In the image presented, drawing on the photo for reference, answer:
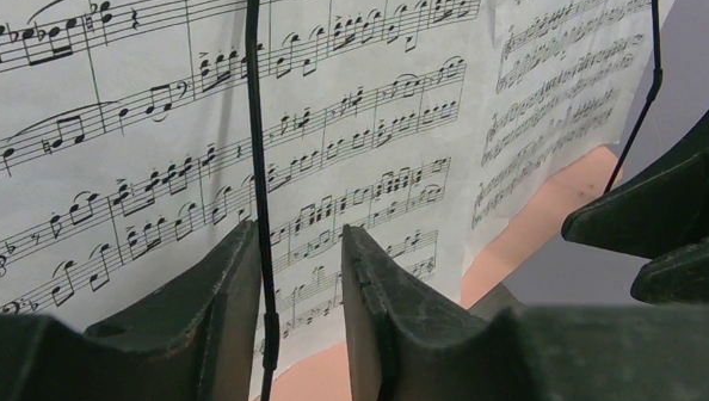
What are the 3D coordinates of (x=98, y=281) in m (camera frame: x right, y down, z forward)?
(-0.069, 0.022, 0.135)

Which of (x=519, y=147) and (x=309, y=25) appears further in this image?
(x=519, y=147)

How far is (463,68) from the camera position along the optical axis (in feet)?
0.70

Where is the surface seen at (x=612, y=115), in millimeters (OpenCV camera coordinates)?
(189, -63, 393)

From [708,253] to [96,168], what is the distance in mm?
230

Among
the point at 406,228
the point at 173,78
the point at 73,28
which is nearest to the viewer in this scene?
the point at 73,28

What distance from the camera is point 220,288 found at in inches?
3.61

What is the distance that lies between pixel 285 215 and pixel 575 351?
15.2cm

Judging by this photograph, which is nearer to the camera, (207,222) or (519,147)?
(207,222)

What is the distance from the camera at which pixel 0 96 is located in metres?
0.09

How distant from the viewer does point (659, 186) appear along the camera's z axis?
0.880ft

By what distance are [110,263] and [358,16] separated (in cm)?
10.2

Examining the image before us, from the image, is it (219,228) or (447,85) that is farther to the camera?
(447,85)

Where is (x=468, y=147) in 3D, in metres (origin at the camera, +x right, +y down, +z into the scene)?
(0.053, -0.025, 0.249)

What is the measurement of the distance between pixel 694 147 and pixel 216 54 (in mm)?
251

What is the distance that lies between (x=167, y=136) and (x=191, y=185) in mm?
19

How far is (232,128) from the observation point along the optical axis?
14.2 cm

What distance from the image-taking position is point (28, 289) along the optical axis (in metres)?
0.12

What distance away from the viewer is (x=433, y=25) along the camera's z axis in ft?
0.61

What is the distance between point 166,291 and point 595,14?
11.00 inches

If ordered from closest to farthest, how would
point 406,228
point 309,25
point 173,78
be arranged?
point 173,78 < point 309,25 < point 406,228

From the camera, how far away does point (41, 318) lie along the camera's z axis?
33 mm

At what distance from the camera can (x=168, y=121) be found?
0.12m
